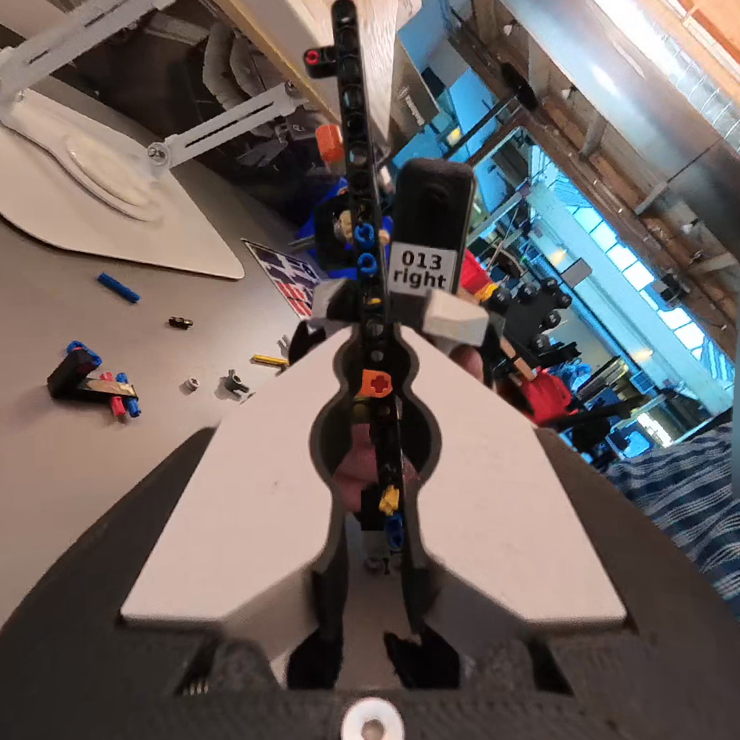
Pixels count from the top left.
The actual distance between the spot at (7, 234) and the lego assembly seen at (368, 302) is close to 21.9 centimetres.
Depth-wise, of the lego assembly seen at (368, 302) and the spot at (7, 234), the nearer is the lego assembly seen at (368, 302).
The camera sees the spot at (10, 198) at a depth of 27.4 centimetres.
